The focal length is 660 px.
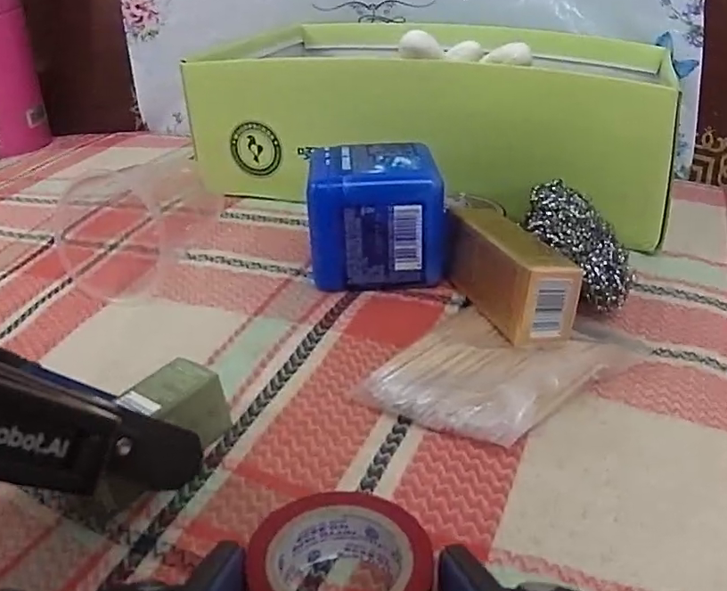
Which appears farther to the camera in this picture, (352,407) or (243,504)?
(352,407)

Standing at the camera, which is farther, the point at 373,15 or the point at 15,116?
the point at 15,116

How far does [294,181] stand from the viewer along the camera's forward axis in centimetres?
39.1

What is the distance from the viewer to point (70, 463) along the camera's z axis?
118 millimetres

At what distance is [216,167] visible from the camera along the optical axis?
0.406 metres

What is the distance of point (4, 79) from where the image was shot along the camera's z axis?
58.2cm

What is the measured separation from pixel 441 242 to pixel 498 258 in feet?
0.134

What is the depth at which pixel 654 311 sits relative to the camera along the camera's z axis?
28.6 centimetres

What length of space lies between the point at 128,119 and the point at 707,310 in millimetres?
552

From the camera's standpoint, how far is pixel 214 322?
0.945 ft

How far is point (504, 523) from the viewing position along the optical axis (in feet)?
0.606

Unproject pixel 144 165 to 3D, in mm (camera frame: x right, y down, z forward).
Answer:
(-166, -103, 485)

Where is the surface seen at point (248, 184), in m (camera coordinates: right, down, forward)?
(-0.070, -0.070, 0.404)

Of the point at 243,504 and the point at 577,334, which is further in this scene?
the point at 577,334

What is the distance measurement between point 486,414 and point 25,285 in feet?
0.866

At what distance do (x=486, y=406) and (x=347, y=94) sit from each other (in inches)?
8.03

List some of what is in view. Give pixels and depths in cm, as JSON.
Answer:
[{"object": "tape", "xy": [338, 583], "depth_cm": 14.7}]

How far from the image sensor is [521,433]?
20.9 cm
